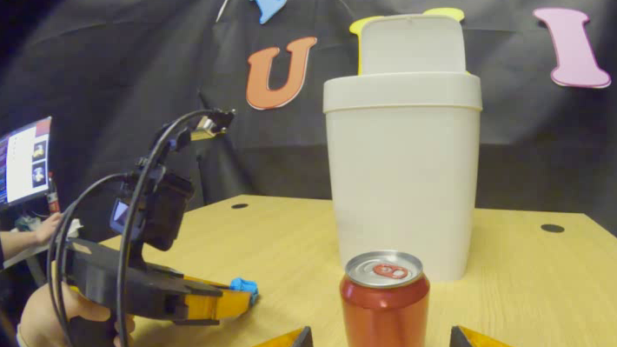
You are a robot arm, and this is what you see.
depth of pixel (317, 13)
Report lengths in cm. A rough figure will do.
It's 88 centimeters away.

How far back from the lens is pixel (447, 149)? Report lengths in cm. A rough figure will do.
It's roughly 29 centimeters from the lens.

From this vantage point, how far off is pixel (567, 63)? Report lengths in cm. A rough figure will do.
Looks like 40 centimeters.

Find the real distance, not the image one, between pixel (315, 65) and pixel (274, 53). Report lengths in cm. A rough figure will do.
About 22 centimeters, straight-line.

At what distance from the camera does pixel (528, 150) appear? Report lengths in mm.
It's 512 millimeters away.

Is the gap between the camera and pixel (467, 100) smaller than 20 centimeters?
No

